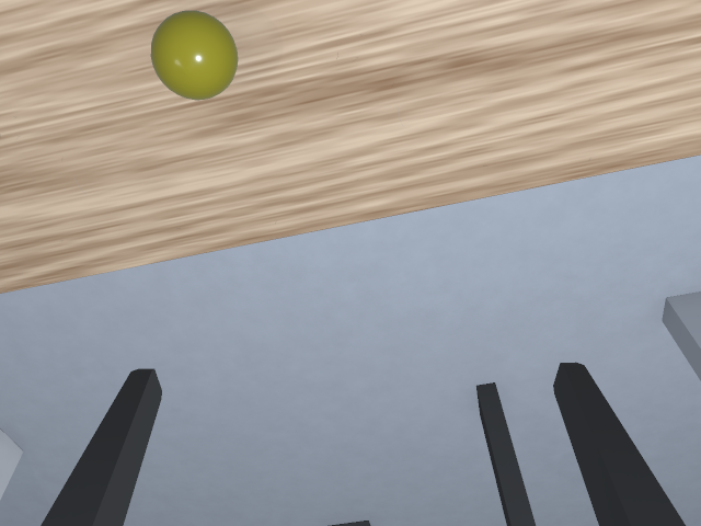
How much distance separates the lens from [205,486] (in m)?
1.95

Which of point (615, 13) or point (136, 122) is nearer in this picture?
point (615, 13)

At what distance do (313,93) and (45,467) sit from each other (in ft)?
6.20

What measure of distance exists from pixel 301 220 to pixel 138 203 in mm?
140

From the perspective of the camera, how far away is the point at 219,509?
2043 mm

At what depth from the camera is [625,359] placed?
1597 millimetres

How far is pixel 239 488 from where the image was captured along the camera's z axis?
6.430ft

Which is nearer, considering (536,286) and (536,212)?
(536,212)

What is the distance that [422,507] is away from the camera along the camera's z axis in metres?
2.08

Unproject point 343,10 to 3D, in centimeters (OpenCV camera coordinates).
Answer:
(-0.5, -17.5, 39.5)

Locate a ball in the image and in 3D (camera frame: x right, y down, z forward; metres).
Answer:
[194,55], at (-0.098, -0.130, 0.358)

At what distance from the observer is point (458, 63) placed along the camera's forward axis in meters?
0.42

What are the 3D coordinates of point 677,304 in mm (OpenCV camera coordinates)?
(816, 102, 1421)

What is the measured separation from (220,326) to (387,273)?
0.46 metres

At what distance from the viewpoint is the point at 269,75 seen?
16.61 inches

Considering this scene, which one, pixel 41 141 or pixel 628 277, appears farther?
pixel 628 277

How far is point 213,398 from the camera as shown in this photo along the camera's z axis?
165.4 centimetres

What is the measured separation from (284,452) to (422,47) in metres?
1.63
